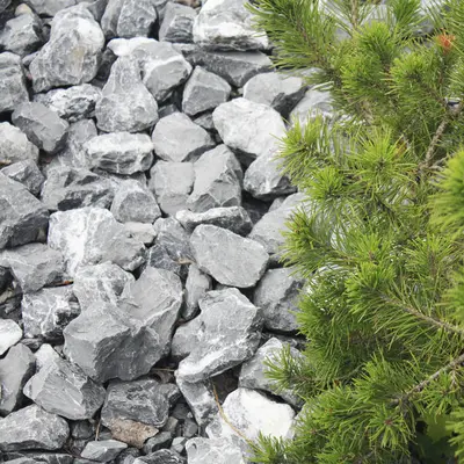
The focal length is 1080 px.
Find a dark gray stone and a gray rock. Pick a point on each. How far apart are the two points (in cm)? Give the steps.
Dark gray stone: pixel (217, 336), depth: about 117.5 cm
Gray rock: pixel (93, 239), depth: about 125.9 cm
Offset in the image plane: about 18.8 cm
Depth offset = 125.9 - 117.5 = 8.4 cm
Distance = sqrt(offset in the image plane^2 + depth offset^2) = sqrt(18.8^2 + 8.4^2) = 20.6 cm
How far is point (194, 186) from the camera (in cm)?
135.4
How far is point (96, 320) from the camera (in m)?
1.146
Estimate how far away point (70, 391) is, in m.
1.134
